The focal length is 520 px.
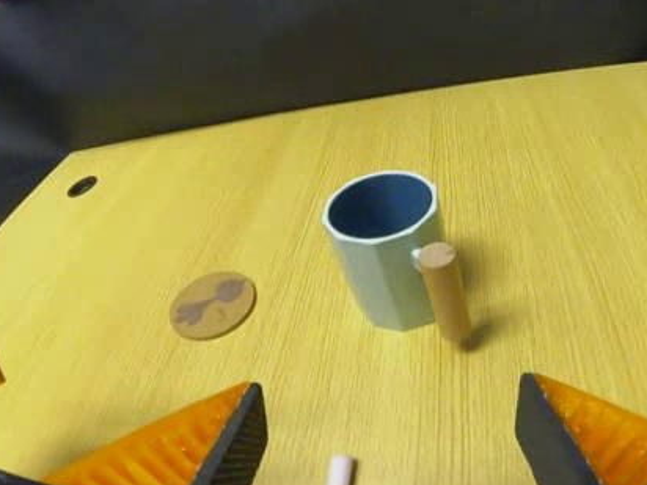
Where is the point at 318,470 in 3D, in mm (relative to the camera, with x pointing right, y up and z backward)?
(-8, -163, -289)

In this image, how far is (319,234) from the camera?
473 millimetres

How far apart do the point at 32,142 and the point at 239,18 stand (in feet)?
1.50

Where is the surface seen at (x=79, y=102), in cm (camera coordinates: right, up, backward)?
(-39.7, 23.5, -70.9)

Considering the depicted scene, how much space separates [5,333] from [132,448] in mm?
481

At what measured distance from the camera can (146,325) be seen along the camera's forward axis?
43.8 centimetres

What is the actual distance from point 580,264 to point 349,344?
0.18 meters

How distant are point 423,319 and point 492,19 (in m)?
0.45

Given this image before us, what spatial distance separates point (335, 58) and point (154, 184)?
1.002 ft

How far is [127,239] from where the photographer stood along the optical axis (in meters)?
0.56

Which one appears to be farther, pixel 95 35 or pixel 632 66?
pixel 95 35

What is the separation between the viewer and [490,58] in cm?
59.1

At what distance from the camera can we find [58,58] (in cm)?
64.6

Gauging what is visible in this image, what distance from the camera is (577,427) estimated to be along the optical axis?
11.0 centimetres

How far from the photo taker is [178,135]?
74.6 centimetres

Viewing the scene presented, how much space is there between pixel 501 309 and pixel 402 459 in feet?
0.46

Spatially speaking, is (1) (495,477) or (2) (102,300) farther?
(2) (102,300)

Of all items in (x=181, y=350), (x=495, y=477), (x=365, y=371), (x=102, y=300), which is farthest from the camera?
(x=102, y=300)

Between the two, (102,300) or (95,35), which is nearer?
(102,300)

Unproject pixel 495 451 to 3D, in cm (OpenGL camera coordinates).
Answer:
(9.5, -14.2, -26.1)

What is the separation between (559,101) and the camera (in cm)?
52.9

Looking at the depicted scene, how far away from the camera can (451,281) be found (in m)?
0.27

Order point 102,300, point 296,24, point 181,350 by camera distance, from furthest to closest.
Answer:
point 296,24
point 102,300
point 181,350
